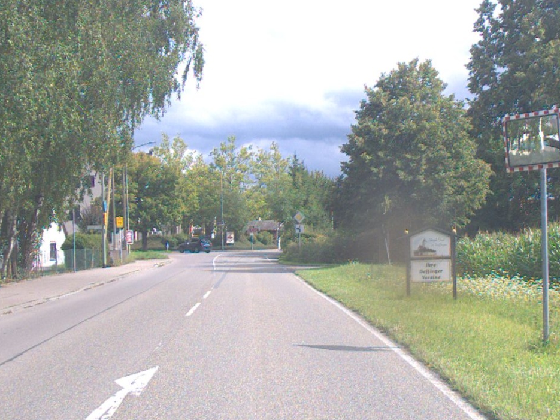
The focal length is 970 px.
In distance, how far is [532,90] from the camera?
60.1 meters

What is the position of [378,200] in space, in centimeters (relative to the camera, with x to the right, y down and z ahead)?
(495, -46, 4844)

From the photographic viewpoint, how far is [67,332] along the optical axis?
1554 centimetres

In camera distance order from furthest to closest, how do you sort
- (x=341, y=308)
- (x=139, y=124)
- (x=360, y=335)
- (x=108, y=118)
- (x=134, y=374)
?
(x=139, y=124) → (x=108, y=118) → (x=341, y=308) → (x=360, y=335) → (x=134, y=374)

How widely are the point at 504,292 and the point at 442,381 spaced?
43.9 ft

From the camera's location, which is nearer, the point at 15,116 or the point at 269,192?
the point at 15,116

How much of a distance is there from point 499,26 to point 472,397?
5455 cm

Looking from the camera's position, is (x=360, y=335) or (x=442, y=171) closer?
(x=360, y=335)

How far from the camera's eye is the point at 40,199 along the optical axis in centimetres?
3595

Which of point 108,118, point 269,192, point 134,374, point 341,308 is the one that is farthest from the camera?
point 269,192

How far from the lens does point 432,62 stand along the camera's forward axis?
51.2m

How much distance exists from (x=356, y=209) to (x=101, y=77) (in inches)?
950

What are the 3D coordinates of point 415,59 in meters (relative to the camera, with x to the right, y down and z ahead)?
(7.14, -7.55, 50.97)

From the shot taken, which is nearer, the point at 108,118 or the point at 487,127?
the point at 108,118

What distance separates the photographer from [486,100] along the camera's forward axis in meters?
59.0

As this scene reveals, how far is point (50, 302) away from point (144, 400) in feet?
51.8

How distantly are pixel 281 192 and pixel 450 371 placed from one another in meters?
62.4

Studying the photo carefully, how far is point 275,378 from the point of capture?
1005 cm

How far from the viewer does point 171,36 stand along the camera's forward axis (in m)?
34.3

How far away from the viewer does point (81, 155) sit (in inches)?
1222

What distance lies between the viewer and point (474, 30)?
61088 mm

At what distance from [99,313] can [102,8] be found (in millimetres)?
10112

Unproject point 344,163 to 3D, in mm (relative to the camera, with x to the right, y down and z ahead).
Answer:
(3298, -2218, 49011)
